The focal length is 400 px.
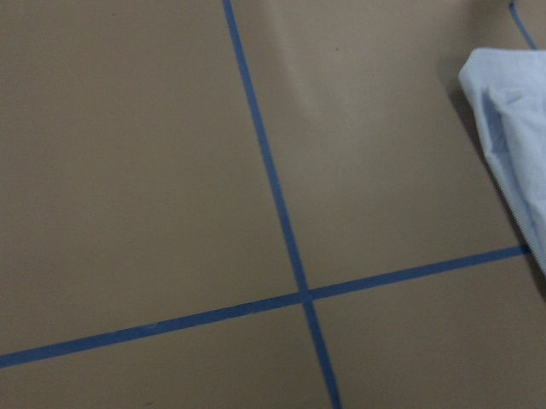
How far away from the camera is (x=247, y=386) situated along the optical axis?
0.322 m

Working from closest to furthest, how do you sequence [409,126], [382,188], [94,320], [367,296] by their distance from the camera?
[94,320], [367,296], [382,188], [409,126]

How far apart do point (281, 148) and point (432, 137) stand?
17.4 cm

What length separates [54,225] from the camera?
35.4cm

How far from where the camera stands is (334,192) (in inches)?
15.86

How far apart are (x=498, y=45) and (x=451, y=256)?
31.7 centimetres

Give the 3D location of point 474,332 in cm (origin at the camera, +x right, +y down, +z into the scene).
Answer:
(18.4, 11.6, 36.3)

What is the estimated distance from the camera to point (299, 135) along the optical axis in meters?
0.424

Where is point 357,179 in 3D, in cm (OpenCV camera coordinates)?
(8.8, -2.9, 41.3)

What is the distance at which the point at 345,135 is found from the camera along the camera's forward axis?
43.3 centimetres

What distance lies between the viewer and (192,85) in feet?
1.421

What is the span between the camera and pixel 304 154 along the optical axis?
416 mm

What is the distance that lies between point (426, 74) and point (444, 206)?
0.177m

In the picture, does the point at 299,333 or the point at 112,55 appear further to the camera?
the point at 112,55

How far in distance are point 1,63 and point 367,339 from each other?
0.459m

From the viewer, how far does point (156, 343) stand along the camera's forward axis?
12.80 inches

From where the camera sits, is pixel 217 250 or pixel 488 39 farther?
pixel 488 39

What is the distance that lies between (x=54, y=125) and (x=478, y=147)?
1.490ft

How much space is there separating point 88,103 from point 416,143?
13.89 inches

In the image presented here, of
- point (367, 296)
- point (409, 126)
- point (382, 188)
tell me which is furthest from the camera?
point (409, 126)

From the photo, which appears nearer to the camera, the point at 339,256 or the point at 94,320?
the point at 94,320

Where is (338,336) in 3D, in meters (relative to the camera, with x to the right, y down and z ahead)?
(0.057, 0.114, 0.347)

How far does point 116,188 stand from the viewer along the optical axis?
375 mm
